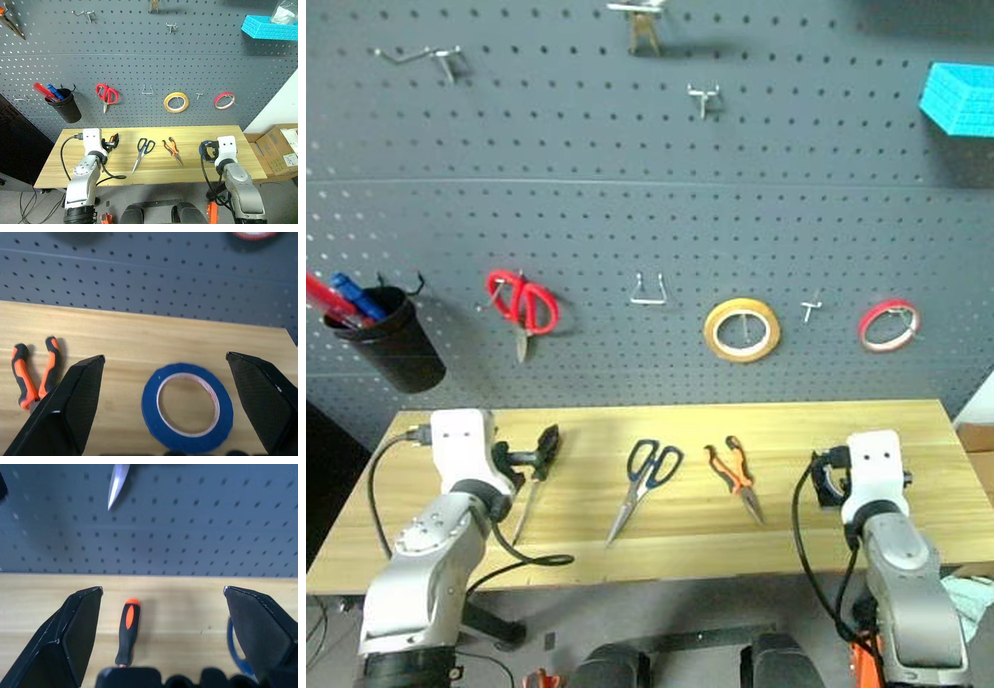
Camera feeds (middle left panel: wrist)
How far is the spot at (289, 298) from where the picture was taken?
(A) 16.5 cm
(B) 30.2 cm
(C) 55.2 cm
B
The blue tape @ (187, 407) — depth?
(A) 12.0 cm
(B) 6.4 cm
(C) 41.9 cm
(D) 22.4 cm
D
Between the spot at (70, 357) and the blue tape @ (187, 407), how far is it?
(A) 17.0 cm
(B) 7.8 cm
A
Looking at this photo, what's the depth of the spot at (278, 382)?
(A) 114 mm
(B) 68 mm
B
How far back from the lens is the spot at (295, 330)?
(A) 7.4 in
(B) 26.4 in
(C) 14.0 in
C
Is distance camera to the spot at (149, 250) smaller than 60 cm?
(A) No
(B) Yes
B
